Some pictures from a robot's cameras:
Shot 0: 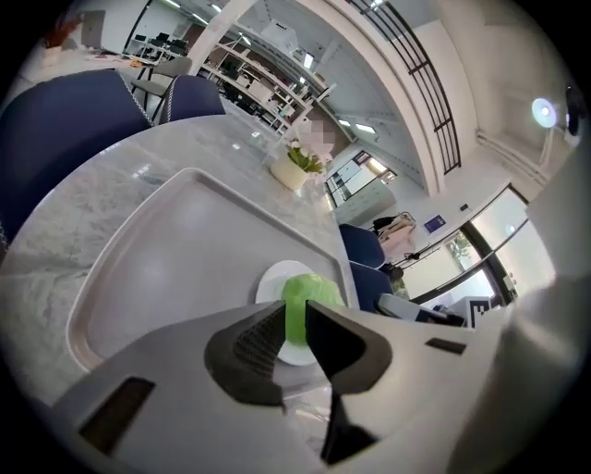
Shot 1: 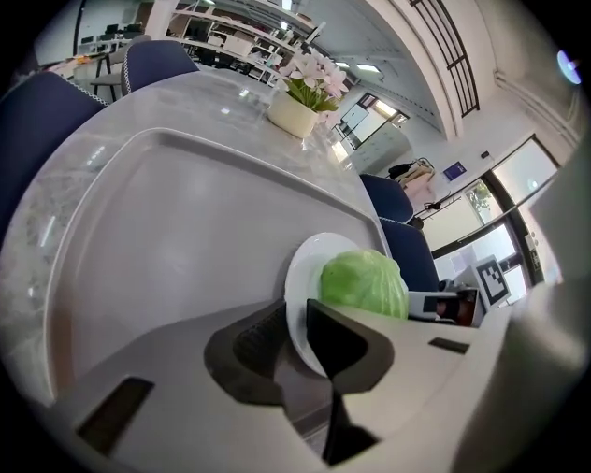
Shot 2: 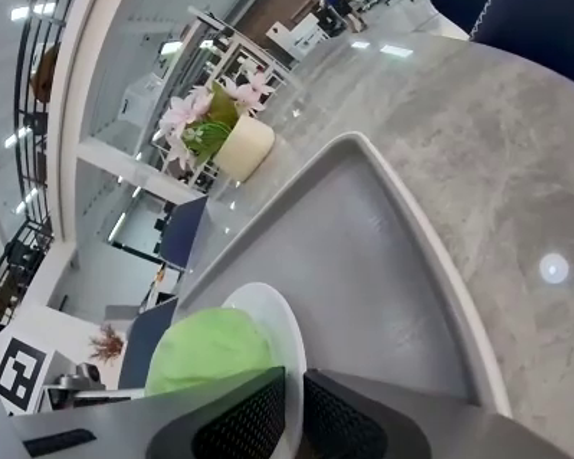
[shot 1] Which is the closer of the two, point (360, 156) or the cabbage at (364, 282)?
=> the cabbage at (364, 282)
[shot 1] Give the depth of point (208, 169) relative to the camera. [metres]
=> around 0.13 meters
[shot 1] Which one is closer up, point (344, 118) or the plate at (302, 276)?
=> the plate at (302, 276)
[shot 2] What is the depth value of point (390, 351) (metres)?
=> around 0.08 meters
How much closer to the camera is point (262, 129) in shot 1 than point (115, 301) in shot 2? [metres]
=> 3.80 meters
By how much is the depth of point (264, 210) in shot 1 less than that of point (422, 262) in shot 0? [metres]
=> 2.05 meters
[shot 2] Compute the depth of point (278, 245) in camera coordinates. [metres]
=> around 0.20 meters
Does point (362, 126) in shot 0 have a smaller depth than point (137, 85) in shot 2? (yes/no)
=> no
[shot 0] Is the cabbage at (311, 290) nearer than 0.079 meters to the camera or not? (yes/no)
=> no
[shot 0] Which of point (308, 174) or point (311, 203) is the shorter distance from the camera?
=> point (308, 174)
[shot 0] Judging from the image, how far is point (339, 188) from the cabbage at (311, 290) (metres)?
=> around 5.38 meters
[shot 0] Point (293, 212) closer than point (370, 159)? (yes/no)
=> yes
